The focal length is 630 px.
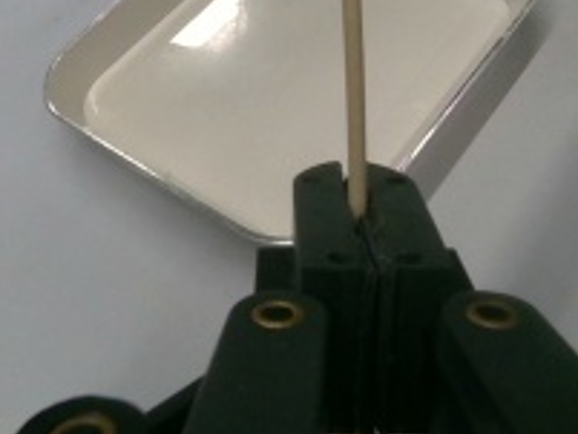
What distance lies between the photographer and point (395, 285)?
0.260 feet

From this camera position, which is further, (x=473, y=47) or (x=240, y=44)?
(x=240, y=44)

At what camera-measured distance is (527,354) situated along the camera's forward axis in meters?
0.065

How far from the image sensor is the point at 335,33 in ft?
0.804

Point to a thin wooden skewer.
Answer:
[346, 18]

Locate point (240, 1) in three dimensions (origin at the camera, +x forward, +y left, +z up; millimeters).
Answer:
(268, 21, 95)

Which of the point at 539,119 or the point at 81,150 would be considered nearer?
the point at 539,119

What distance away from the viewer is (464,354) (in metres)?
0.066

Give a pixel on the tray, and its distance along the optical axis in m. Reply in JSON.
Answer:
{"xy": [107, 61], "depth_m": 0.259}

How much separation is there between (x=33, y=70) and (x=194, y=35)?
0.250 feet

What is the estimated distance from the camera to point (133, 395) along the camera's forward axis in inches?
7.21

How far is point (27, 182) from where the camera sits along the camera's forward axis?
238 millimetres

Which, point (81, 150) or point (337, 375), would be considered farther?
point (81, 150)

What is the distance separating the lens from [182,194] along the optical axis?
19.7cm

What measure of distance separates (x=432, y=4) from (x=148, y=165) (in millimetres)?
127

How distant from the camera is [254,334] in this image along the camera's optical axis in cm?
7.0

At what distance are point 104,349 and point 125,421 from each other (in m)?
0.139

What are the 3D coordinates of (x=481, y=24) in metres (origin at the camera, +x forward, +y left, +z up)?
(0.231, -0.072, 0.073)
